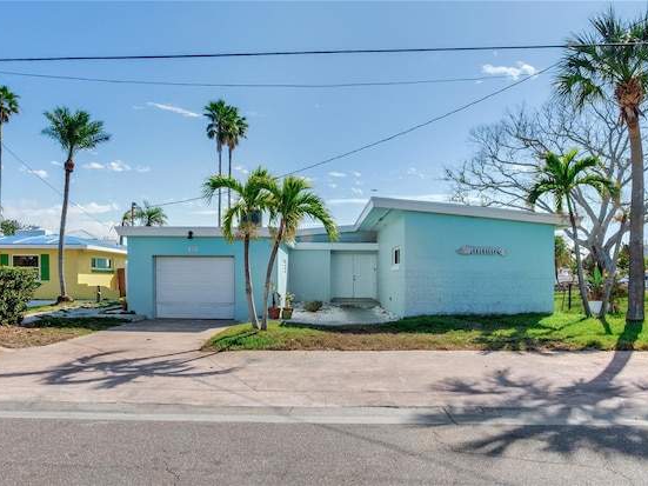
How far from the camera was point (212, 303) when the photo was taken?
14.6 metres

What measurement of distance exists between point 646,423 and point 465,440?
7.42 feet

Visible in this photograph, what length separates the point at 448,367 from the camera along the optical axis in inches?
312

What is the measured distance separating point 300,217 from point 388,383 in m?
4.57

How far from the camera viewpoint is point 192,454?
4.26 meters

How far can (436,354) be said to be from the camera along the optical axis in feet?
29.5

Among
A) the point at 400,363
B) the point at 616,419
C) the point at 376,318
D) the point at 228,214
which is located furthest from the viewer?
the point at 376,318

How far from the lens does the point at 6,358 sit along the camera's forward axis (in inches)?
333

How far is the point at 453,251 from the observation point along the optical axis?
13858 mm

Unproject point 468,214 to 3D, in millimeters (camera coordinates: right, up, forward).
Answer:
(4190, 819, 13798)

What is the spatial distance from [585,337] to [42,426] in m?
10.2

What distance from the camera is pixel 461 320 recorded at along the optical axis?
12.8 metres

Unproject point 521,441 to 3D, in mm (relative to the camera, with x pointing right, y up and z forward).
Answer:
(1954, -1971, 4731)

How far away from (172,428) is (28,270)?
1081 cm

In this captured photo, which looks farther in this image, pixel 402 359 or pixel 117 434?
pixel 402 359

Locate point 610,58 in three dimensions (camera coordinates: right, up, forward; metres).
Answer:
(7.00, 4.51, 11.76)

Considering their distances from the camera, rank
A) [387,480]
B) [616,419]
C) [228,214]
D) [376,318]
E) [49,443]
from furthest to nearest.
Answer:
[376,318] > [228,214] > [616,419] > [49,443] > [387,480]

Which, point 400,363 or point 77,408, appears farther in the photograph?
point 400,363

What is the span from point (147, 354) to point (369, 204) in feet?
27.2

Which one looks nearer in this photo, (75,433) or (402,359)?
(75,433)

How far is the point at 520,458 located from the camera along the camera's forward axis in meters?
4.30

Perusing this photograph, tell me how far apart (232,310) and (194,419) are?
927 centimetres

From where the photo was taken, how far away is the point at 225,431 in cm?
492
